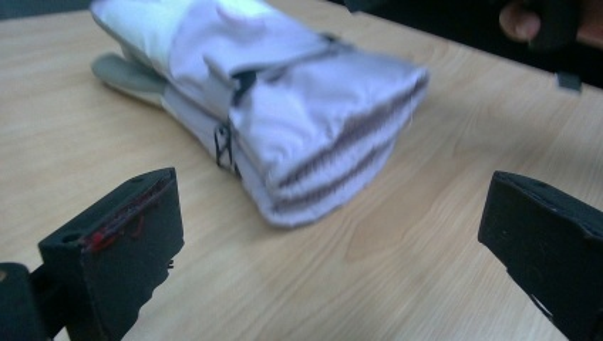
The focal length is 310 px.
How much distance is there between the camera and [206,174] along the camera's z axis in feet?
0.632

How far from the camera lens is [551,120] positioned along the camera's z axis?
27.2cm

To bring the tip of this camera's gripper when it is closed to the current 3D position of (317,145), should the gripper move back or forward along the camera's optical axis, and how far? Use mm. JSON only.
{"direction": "forward", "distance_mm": 39}

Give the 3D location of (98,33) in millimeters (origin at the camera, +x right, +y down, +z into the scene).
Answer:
(-234, -159, 355)

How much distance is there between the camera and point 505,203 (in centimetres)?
8.0

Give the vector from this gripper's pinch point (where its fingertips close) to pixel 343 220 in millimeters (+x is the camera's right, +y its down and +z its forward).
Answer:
(14, 22, 60)

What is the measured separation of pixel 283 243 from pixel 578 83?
0.382 m

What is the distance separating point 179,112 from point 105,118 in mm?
65

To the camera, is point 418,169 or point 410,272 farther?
point 418,169

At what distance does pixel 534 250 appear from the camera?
72 millimetres

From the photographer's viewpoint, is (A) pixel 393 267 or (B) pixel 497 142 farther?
(B) pixel 497 142

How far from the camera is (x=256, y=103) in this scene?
6.49 inches

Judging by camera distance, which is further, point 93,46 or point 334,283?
point 93,46

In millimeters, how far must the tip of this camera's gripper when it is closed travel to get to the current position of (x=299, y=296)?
57

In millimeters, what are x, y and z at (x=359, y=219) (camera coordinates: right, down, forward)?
(33, 28, 174)

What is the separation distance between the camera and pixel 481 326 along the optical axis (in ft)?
0.437

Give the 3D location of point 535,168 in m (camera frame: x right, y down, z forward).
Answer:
(0.168, -0.001, 0.218)

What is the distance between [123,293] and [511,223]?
9.3 centimetres

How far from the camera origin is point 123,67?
248mm

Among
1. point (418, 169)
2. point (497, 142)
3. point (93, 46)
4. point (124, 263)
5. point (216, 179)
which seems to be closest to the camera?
point (124, 263)

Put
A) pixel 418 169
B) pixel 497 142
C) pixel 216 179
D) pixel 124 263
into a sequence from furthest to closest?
pixel 497 142
pixel 418 169
pixel 216 179
pixel 124 263

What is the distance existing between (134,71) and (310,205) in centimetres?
18.3

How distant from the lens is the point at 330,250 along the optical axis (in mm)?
157

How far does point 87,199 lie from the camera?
17.0cm

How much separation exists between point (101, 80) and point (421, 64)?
0.325 meters

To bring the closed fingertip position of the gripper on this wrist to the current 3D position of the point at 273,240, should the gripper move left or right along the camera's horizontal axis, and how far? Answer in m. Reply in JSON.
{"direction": "left", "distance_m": 0.024}

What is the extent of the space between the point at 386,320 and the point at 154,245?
4.09 inches
